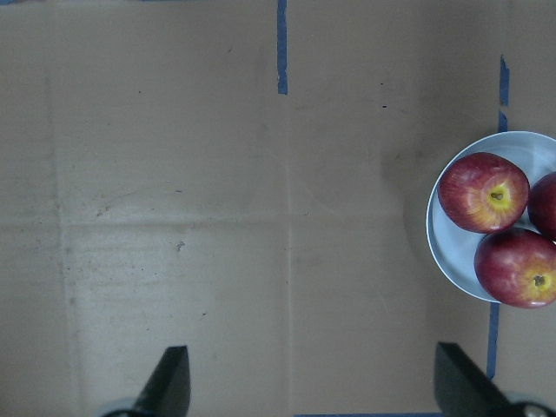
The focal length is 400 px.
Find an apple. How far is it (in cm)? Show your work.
Position in the image: (483, 188)
Edge pixels: (454, 162), (514, 223)
Size in the image = sqrt((514 - 454)**2 + (223 - 162)**2) = 86 px
Physical size ~ 7.8 cm
Distance from the camera = focal length * physical size / size in the image = 400 * 7.8 / 86 = 36.3 cm
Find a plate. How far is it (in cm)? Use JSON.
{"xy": [532, 151], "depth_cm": 42.5}
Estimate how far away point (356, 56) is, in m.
0.423
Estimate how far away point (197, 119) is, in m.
0.432
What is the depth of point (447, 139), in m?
0.433
